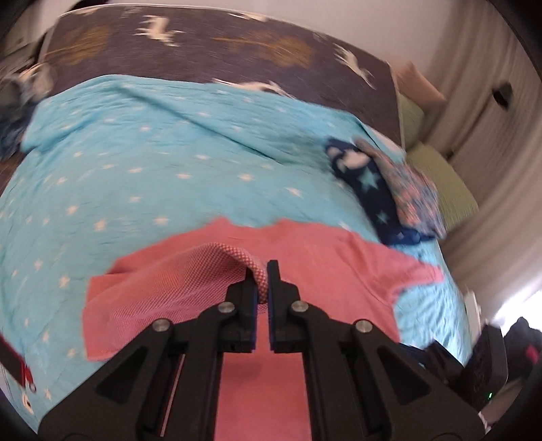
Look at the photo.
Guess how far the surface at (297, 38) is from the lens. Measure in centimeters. around 71.2 centimeters
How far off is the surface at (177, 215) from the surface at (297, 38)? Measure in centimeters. around 97.3 centimeters
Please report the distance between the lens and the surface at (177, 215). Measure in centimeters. around 30.3 centimeters
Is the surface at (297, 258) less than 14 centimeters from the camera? no
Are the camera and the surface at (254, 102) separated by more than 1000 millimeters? no
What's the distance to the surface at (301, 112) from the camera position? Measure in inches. around 26.0 inches
